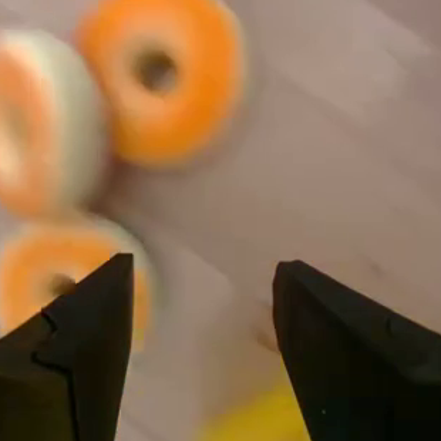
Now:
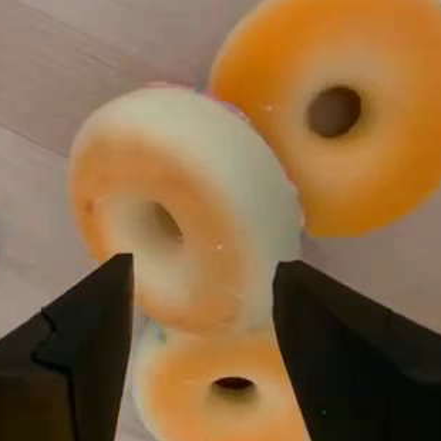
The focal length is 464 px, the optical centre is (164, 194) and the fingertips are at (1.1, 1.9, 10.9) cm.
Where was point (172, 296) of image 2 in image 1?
[17, 186]
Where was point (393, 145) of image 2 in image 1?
[184, 97]
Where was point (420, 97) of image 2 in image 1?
[203, 62]
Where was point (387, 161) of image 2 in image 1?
[179, 108]
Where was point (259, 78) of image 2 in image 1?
[103, 38]
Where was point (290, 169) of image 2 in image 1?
[116, 103]
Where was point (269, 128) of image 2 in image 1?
[104, 72]
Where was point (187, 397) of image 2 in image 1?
[25, 287]
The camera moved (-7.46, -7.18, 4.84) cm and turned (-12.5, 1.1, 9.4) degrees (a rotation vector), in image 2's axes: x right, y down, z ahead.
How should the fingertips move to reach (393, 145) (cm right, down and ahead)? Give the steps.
Same point in image 1: (184, 97)
Lens distortion: small
Without the rotation = (184, 97) rotated by (12.5, -1.1, -9.4) degrees = (150, -16)
Parallax in x = 150 − 393 = -243 px
Pixels from centre = 150 − 164 = -14 px
Depth = (focal length × move right − pixels from centre × move ahead) ÷ parallax = (464 × (-7.46) − (-14) × 4.84) ÷ (-243) = (-3461.44 − (-67.76)) ÷ (-243) = -3393.68 ÷ (-243) = 14.0 cm
Right of the camera = (x − centre x) × depth ÷ focal length = (393 − 164) × 14.0 ÷ 464 = 6.9 cm
Down from the camera = (y − centre y) × depth ÷ focal length = (145 − 194) × 14.0 ÷ 464 = -1.5 cm
From the fingertips = (right, down, depth) − fingertips = (6.9, -1.5, 14.0) − (1.1, 1.9, 10.9) = (5.8, -3.4, 3.1) cm
Between the fingers? no
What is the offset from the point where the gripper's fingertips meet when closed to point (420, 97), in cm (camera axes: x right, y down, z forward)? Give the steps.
Same point in image 1: (203, 62)
Lens distortion: small
Without the rotation = (203, 62) rotated by (12.5, -1.1, -9.4) degrees = (164, -61)
Parallax in x = 164 − 420 = -256 px
Pixels from centre = 164 − 164 = 0 px
Depth = (focal length × move right − pixels from centre × move ahead) ÷ parallax = (464 × (-7.46) − 0 × 4.84) ÷ (-256) = (-3461.44 − 0) ÷ (-256) = -3461.44 ÷ (-256) = 13.5 cm
Right of the camera = (x − centre x) × depth ÷ focal length = (420 − 164) × 13.5 ÷ 464 = 7.4 cm
Down from the camera = (y − centre y) × depth ÷ focal length = (97 − 194) × 13.5 ÷ 464 = -2.8 cm
From the fingertips = (right, down, depth) − fingertips = (7.4, -2.8, 13.5) − (1.1, 1.9, 10.9) = (6.3, -4.7, 2.6) cm
Between the fingers? no
